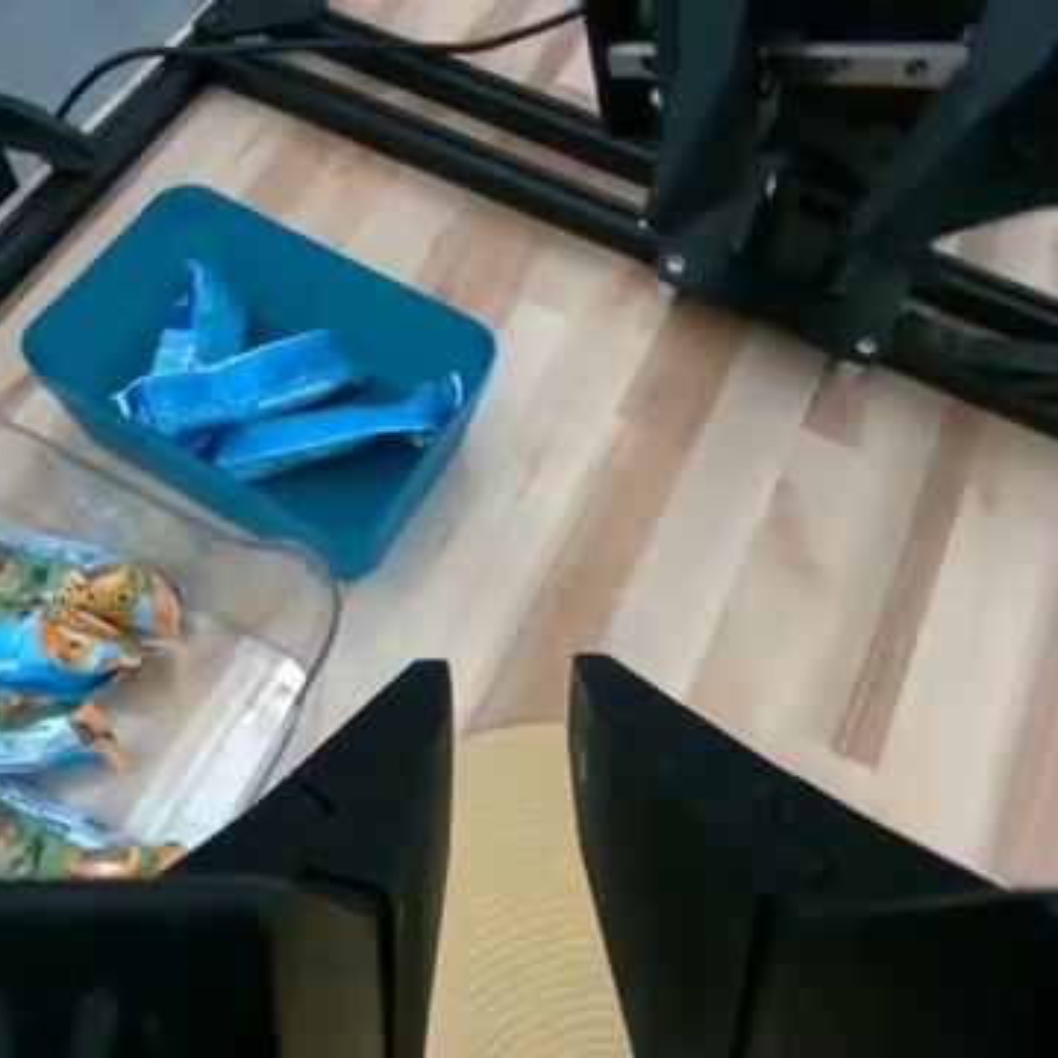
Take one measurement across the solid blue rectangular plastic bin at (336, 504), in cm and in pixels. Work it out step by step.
Physical size: about 19.2 cm
Edges: (80, 280), (443, 466)
Size in the image = sqrt((443 - 80)^2 + (466 - 280)^2) = 408 px
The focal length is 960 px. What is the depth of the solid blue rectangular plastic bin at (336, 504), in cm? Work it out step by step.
Depth = focal length * physical size / size in the image = 960 * 19.2 / 408 = 45.2 cm
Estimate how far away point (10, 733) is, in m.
0.384
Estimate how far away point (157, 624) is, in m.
0.416
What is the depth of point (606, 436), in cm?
48.6
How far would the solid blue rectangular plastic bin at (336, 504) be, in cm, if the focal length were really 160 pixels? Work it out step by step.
Depth = focal length * physical size / size in the image = 160 * 19.2 / 408 = 7.5 cm
